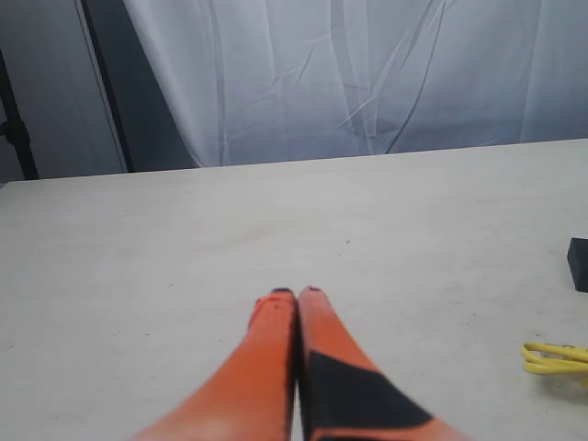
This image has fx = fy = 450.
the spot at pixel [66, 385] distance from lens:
35.2 centimeters.
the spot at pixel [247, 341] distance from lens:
8.8 centimeters.
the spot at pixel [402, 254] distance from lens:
46.5 centimeters.
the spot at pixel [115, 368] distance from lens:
36.3 centimeters.
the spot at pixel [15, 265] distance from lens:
50.6 centimeters.
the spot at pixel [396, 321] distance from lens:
38.3 centimeters.
